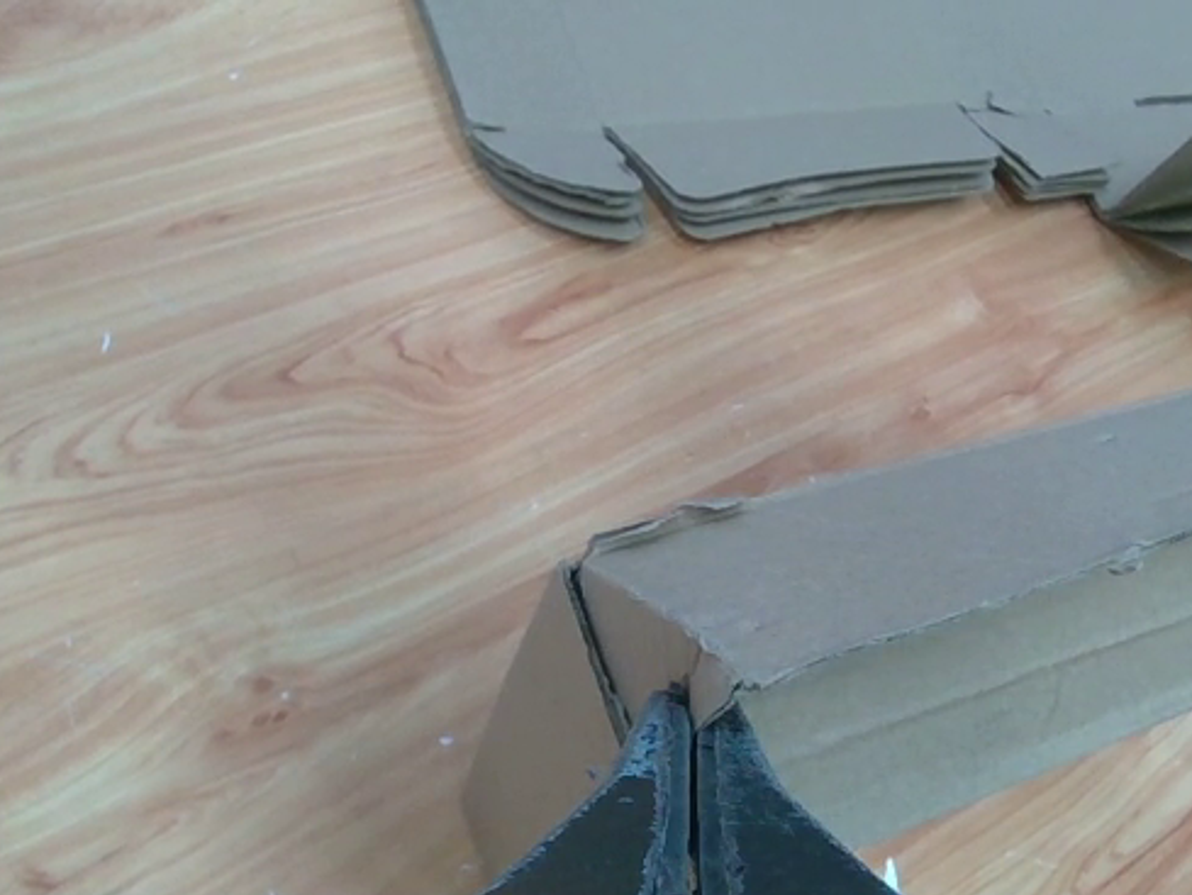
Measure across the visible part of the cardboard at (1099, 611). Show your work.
True size ~ 6.1 cm
Opposite edges: (1056, 427), (1128, 733)
Size in pixels = sqrt((1128 - 1056)**2 + (733 - 427)**2) = 314 px
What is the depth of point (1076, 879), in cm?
38.8
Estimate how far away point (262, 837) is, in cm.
30.9
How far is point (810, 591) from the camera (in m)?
0.156
